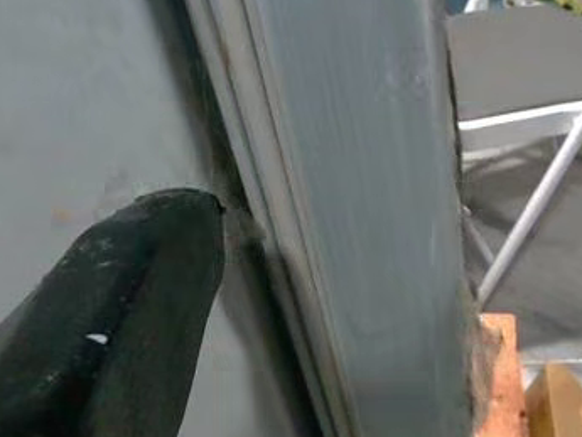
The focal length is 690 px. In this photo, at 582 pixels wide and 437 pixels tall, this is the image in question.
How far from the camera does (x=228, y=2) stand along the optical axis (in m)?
0.09

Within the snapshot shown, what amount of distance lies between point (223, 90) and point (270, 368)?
6.6cm

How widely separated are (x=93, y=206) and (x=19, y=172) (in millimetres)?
14

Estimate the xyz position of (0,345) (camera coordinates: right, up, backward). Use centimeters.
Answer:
(-2.8, -1.2, -7.0)

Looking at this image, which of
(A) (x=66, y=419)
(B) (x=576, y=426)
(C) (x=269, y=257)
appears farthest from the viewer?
(B) (x=576, y=426)

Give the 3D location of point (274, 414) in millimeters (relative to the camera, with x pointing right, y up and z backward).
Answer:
(-3, -43, -154)

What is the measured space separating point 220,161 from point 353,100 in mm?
23

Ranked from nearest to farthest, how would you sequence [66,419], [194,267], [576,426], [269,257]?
[66,419] < [194,267] < [269,257] < [576,426]

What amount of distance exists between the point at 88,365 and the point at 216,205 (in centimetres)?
3.2

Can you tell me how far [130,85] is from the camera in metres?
0.10

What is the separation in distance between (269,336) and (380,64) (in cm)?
6.2

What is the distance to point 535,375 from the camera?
0.95m

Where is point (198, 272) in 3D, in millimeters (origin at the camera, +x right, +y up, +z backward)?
(-11, -7, -89)

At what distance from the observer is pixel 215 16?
0.300 feet

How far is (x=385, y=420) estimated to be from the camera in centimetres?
14.8

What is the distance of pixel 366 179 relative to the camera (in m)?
0.11

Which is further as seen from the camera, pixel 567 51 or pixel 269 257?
pixel 567 51

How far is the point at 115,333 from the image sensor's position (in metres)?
0.07

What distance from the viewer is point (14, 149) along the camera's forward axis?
114 mm

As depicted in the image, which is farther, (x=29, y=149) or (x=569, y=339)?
(x=569, y=339)

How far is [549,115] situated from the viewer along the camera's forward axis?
844 millimetres

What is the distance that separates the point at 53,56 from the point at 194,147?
0.02 m

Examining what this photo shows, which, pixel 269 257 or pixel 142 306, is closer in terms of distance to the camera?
pixel 142 306
